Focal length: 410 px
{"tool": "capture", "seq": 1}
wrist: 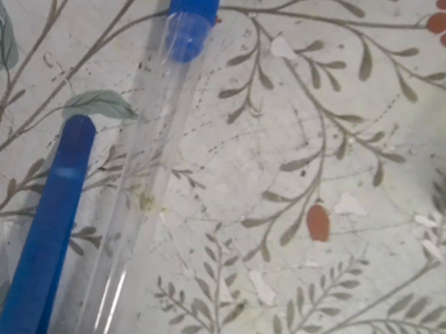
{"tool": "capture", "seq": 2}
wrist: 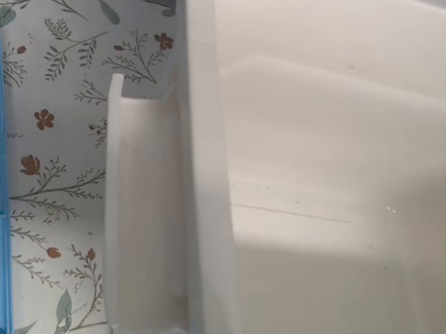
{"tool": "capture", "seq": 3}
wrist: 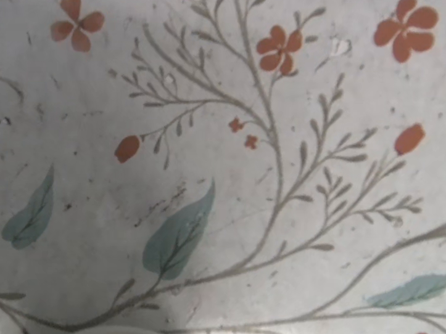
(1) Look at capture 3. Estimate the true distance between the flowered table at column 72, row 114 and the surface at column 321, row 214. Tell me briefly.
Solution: It's about 8.1 centimeters.
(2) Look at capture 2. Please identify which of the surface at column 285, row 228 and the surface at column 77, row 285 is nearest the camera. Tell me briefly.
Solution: Should be the surface at column 77, row 285.
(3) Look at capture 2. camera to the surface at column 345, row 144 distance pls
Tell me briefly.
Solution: Maybe 35.1 centimeters.
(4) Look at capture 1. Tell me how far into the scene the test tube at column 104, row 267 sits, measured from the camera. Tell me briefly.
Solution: The depth is 12.5 centimeters.
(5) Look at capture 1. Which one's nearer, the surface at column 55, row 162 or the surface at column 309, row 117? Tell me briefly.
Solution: Pretty sure it's the surface at column 55, row 162.
